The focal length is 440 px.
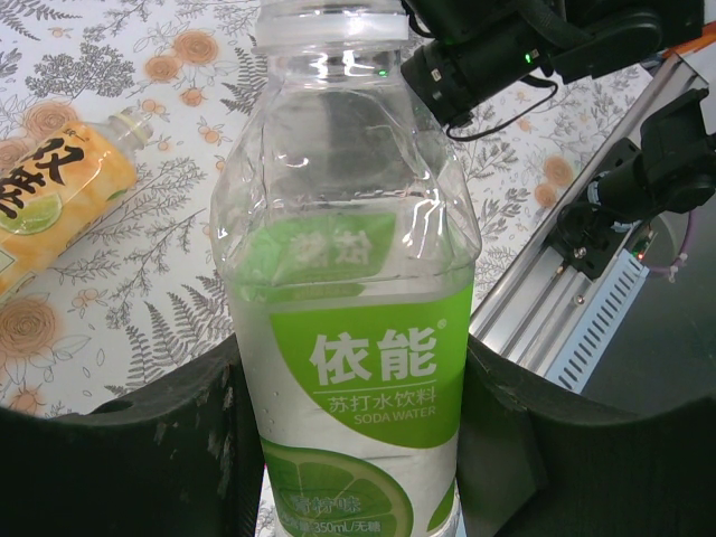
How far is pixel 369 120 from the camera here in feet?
0.284

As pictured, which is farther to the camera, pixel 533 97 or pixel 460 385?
pixel 533 97

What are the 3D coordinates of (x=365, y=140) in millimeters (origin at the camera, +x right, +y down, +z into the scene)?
(2, -25, 85)

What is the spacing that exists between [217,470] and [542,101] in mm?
557

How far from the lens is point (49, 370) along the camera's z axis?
315 millimetres

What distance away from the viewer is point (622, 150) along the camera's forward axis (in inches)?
20.85

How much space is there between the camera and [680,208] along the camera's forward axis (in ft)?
1.338

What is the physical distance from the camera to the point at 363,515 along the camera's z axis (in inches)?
4.21

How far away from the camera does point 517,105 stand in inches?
20.26

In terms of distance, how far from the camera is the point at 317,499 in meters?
0.105

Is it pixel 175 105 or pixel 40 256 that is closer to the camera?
pixel 40 256

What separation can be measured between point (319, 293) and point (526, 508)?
0.050 meters

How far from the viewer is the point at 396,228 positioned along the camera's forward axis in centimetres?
8.4

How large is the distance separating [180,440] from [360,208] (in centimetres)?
5.0

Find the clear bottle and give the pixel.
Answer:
[358, 336]

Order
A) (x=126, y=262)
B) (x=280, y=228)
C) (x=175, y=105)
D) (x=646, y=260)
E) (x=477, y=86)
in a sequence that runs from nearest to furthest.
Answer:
(x=280, y=228)
(x=477, y=86)
(x=126, y=262)
(x=175, y=105)
(x=646, y=260)

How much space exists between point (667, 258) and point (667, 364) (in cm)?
12.7

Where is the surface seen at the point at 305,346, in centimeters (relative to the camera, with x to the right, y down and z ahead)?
(-1.0, 1.5, 8.8)
